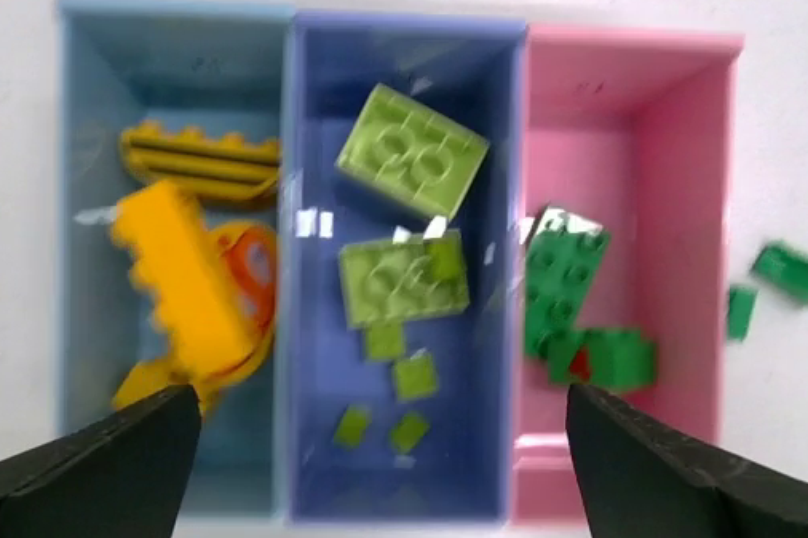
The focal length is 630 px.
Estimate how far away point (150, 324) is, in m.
0.268
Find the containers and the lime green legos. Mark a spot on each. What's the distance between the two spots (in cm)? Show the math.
Containers: pixel (398, 500), depth ≈ 22.9 cm
Lime green legos: pixel (412, 149), depth ≈ 23.2 cm
Offset in the image plane ≈ 13.0 cm
Depth offset = 23.2 - 22.9 = 0.3 cm
Distance = √(offset in the image plane² + depth offset²) = √(13.0² + 0.3²) = 13.0 cm
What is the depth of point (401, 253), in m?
0.254
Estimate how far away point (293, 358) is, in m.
0.206
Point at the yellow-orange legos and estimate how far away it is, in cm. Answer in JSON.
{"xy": [182, 281], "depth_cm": 20.6}
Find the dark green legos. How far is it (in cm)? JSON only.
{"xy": [566, 281], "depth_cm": 26.7}
